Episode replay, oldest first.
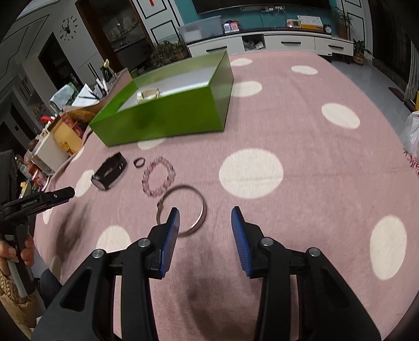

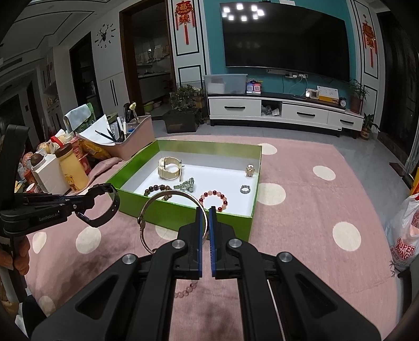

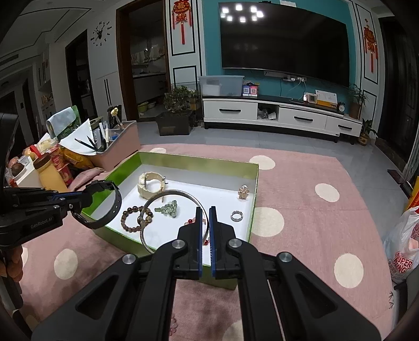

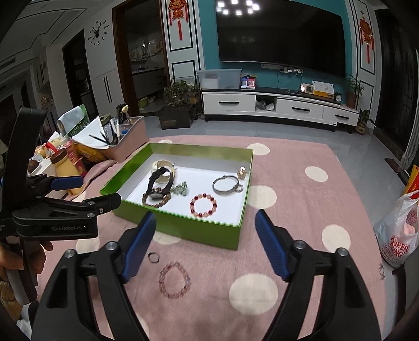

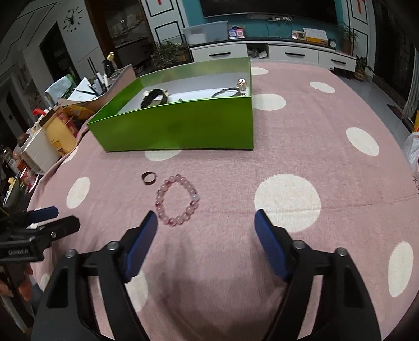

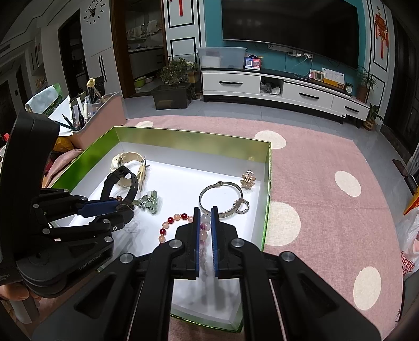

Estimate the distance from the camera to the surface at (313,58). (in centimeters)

124.1

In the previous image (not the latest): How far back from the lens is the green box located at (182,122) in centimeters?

18.9

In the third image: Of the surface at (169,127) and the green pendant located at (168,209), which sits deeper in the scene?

surface at (169,127)

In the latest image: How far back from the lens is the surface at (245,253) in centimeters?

7.1

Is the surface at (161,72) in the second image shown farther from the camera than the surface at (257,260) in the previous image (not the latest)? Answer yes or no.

yes

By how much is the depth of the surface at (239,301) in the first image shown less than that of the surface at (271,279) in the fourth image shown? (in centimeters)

9.1

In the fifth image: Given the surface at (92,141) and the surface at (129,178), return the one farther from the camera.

surface at (92,141)

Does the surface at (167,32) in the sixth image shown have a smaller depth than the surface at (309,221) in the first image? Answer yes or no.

no

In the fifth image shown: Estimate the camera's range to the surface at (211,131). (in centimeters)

19.1

